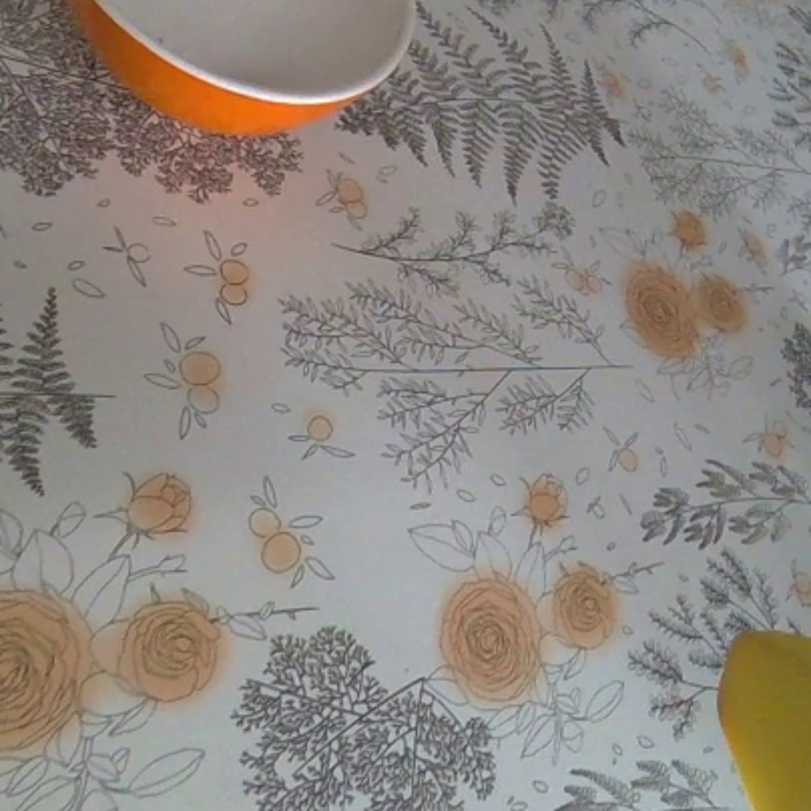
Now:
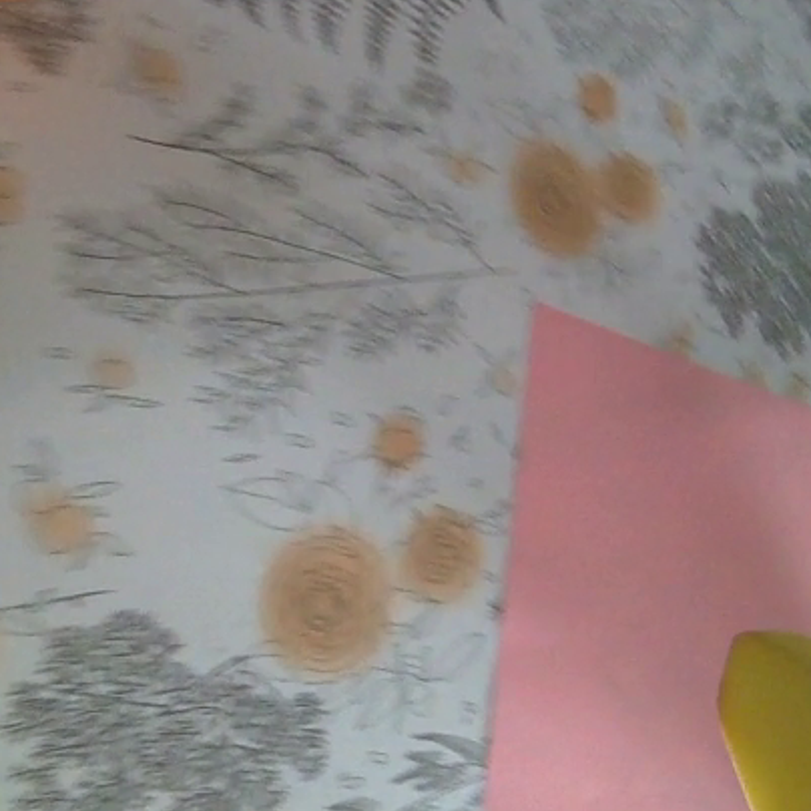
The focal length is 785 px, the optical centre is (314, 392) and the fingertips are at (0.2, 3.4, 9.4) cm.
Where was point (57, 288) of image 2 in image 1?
[278, 357]
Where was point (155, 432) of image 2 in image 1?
[352, 478]
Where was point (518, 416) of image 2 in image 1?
[642, 491]
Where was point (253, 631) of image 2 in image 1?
[432, 656]
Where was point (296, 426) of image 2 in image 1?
[460, 483]
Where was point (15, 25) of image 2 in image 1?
[247, 157]
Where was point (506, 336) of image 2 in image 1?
[628, 421]
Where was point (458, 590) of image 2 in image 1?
[600, 640]
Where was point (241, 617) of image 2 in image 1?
[422, 642]
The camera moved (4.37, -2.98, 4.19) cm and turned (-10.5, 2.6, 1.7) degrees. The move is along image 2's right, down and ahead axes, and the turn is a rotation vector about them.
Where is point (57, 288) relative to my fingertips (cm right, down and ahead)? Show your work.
Same point in image 1: (278, 357)
Lens distortion: small
Without the rotation = (278, 357) rotated by (10.5, -2.6, -1.7) degrees = (238, 211)
Parallax in x = 238 - 57 = 181 px
Pixels from centre = 238 - 314 = -76 px
Depth = (focal length * move right - pixels from centre * move ahead) / parallax = (785 * 4.37 - (-76) * 4.19) / 181 = (3430.45 - (-318.44)) / 181 = 3748.89 / 181 = 20.7 cm
Right of the camera = (x - centre x) * depth / focal length = (57 - 314) * 20.7 / 785 = -6.8 cm
Down from the camera = (y - centre y) * depth / focal length = (288 - 392) * 20.7 / 785 = -2.7 cm
From the fingertips = (right, down, depth) - fingertips = (-6.8, -2.7, 20.7) - (0.2, 3.4, 9.4) = (-7.0, -6.1, 11.3) cm
Between the fingers? no
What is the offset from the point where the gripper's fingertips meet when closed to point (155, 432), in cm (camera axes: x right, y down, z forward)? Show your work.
Same point in image 1: (352, 478)
Lens distortion: small
Without the rotation = (352, 478) rotated by (10.5, -2.6, -1.7) degrees = (317, 333)
Parallax in x = 317 - 155 = 162 px
Pixels from centre = 317 - 314 = 3 px
Depth = (focal length * move right - pixels from centre * move ahead) / parallax = (785 * 4.37 - 3 * 4.19) / 162 = (3430.45 - 12.57) / 162 = 3417.88 / 162 = 21.1 cm
Right of the camera = (x - centre x) * depth / focal length = (155 - 314) * 21.1 / 785 = -4.3 cm
Down from the camera = (y - centre y) * depth / focal length = (432 - 392) * 21.1 / 785 = 1.1 cm
From the fingertips = (right, down, depth) - fingertips = (-4.3, 1.1, 21.1) - (0.2, 3.4, 9.4) = (-4.5, -2.3, 11.7) cm
Between the fingers? no
